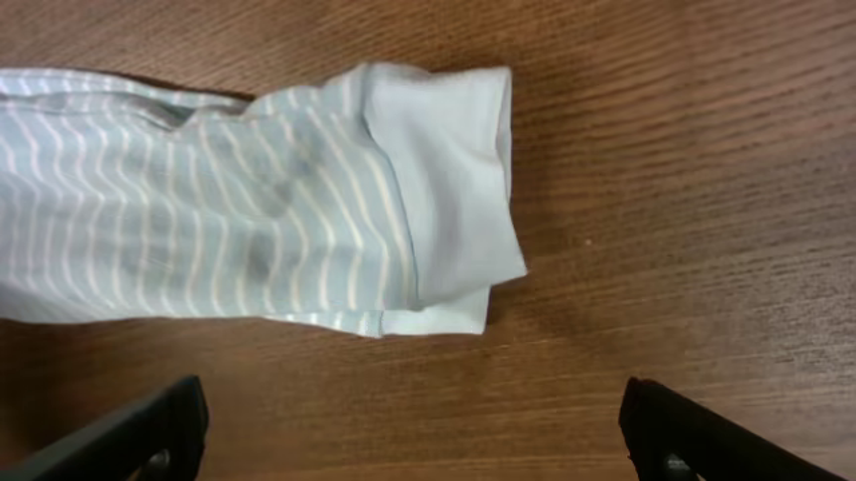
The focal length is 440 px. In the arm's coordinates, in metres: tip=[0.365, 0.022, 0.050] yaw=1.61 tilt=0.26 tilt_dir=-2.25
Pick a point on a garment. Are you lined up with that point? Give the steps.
Garment: pixel (301, 206)
Spot straight below the gripper: (456, 300)
Error right in the picture ≈ -0.056 m
Error up in the picture ≈ 0.030 m
Picture right, in the arm's axes = (cos(yaw), sin(yaw)) = (cos(1.61), sin(1.61)) = (-0.039, 0.999)
Picture up, in the arm's axes = (-sin(yaw), cos(yaw)) = (-0.999, -0.039)
Move = error right × picture right + error up × picture up = -0.056 × (-0.039, 0.999) + 0.030 × (-0.999, -0.039) = (-0.028, -0.057) m
Goal = tip + move = (0.365, 0.022) + (-0.028, -0.057) = (0.337, -0.035) m
Length of the move = √((-0.028)² + (-0.057)²) = 0.064 m
Lined up (within 0.02 m)? 0.064 ≥ 0.02, so no
